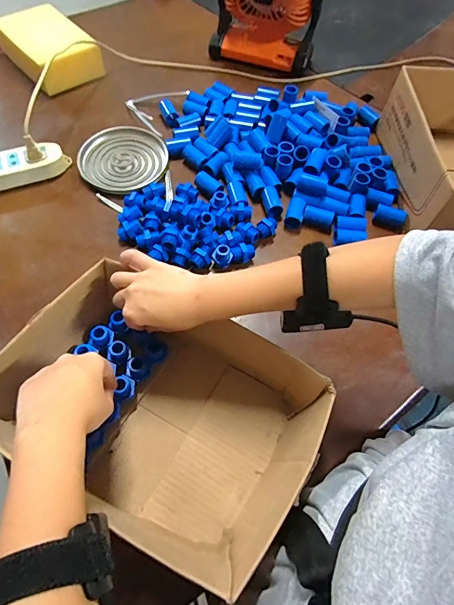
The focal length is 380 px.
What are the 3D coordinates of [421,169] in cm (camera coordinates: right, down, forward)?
(28.5, -19.6, 55.3)

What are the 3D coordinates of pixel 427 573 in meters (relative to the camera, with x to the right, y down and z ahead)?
(0.112, 0.151, 0.224)

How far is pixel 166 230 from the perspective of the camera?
0.522 meters

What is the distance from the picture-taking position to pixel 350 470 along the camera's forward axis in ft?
1.174

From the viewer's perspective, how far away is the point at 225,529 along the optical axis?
38.5cm

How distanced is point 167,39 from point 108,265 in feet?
2.258

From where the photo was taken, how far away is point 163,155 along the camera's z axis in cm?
64.4

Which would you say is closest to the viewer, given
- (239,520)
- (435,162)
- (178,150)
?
(239,520)

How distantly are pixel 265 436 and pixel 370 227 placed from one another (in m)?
0.367

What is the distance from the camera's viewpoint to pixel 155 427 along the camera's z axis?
440mm

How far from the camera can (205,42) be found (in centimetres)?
80.3

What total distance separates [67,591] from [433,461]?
0.220 m

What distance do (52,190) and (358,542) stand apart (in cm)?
60.5

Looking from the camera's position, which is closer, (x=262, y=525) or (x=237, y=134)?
(x=262, y=525)

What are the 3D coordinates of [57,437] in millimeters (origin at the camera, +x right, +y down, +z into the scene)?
(-112, 89, 260)

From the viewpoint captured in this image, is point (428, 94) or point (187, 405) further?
point (428, 94)

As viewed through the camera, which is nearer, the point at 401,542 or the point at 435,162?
the point at 401,542

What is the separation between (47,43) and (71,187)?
0.316 m

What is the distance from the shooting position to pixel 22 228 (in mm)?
565

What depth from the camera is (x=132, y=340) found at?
18.26 inches

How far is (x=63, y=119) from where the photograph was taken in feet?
2.313

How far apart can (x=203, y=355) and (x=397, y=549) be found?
0.927 feet

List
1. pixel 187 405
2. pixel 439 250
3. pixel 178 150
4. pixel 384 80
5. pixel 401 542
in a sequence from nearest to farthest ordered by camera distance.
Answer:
pixel 401 542 < pixel 439 250 < pixel 187 405 < pixel 178 150 < pixel 384 80
